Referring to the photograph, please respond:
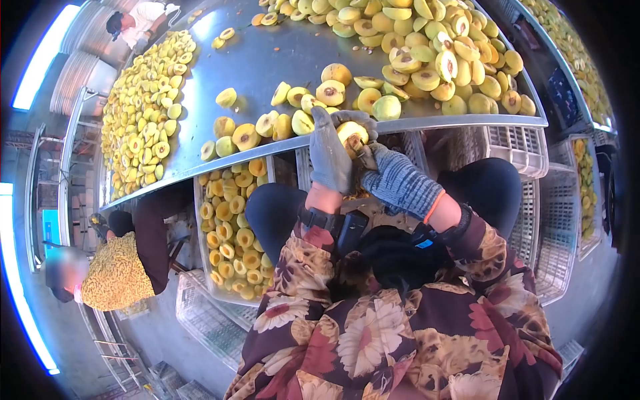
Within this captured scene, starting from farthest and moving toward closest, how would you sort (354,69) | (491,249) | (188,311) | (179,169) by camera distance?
(188,311) > (179,169) > (354,69) > (491,249)

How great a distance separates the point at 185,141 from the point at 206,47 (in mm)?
436

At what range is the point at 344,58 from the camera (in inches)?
16.64

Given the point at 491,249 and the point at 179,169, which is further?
the point at 179,169

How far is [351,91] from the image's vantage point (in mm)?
421

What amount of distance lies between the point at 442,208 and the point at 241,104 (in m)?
0.54

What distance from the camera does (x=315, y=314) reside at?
10.67 inches

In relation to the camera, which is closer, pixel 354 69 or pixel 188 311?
pixel 354 69

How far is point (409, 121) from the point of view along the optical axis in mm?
327

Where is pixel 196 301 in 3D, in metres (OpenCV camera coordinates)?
(-0.650, 0.557, 0.911)

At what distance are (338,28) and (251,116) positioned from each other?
334mm

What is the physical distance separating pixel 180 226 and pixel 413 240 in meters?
1.29

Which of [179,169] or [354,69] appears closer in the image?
[354,69]

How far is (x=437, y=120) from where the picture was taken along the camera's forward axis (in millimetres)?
308

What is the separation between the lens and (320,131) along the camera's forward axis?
260 millimetres

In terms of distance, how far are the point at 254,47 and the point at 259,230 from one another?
563 mm

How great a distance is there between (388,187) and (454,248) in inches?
5.14

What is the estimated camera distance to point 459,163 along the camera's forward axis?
0.58 meters

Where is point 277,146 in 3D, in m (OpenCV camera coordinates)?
(-0.072, -0.114, 0.408)

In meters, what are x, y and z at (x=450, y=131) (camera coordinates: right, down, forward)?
(0.396, -0.203, 0.470)

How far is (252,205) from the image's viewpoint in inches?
16.35

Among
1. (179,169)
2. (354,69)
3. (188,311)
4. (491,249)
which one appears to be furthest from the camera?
(188,311)

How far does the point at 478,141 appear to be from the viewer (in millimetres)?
414
